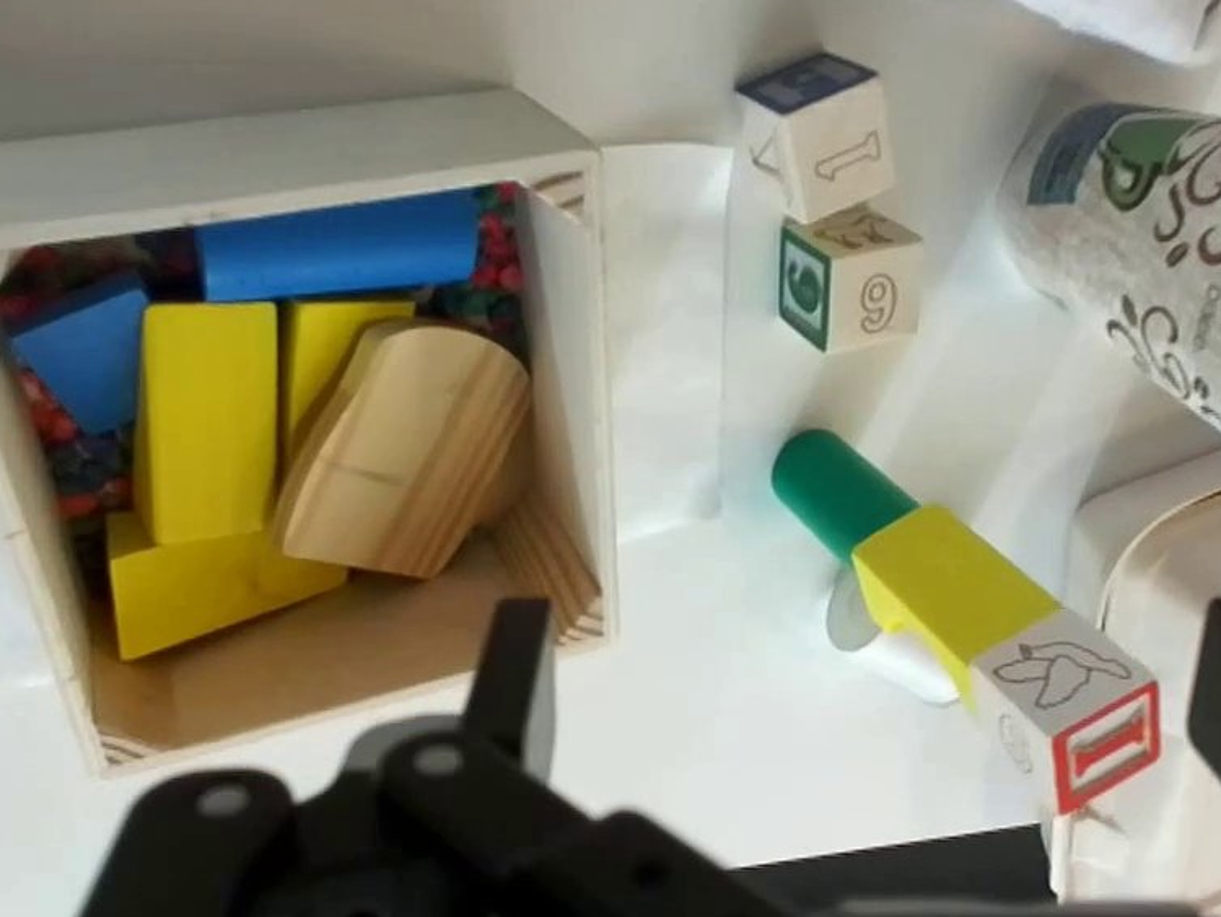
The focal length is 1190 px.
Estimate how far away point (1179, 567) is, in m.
0.411
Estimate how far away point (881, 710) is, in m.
0.475
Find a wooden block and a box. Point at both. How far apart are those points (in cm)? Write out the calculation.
Wooden block: at (407, 448), depth: about 30.4 cm
Box: at (254, 171), depth: about 24.0 cm
Difference in the image plane: about 5.5 cm
Depth difference = 30.4 - 24.0 = 6.4 cm
Straight-line distance = sqrt(difference in the image plane^2 + depth difference^2) = sqrt(5.5^2 + 6.4^2) = 8.4 cm
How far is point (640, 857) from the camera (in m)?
0.092
